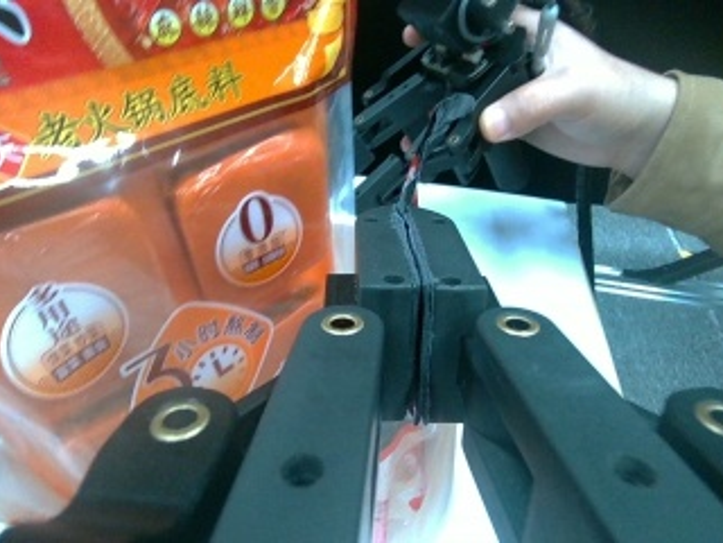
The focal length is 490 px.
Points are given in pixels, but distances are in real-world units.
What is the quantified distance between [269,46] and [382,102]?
14.9 cm

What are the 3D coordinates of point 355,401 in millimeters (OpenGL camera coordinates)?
(-1, -17, -63)

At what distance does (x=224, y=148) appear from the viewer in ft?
0.52

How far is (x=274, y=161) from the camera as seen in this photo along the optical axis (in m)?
0.17

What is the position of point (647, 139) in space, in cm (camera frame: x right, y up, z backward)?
(16.7, 7.7, -28.3)

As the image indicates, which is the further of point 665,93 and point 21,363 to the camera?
point 665,93

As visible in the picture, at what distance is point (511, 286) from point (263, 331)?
0.20m

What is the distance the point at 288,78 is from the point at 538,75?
16.5 cm

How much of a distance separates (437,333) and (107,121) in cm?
10.7

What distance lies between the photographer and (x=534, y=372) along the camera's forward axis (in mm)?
67

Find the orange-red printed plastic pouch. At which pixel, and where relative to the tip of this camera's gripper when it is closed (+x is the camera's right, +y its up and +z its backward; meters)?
(102, 227), offset (-0.080, 0.008, -0.033)

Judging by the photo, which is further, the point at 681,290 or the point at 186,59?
the point at 681,290

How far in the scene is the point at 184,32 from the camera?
139 millimetres

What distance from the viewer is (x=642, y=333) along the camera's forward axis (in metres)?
1.23

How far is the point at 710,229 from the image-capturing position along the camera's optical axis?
0.31 m

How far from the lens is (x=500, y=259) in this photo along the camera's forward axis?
353mm

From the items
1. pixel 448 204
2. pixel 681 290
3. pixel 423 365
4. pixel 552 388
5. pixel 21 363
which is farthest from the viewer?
pixel 681 290

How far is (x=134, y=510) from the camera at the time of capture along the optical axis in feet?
0.16
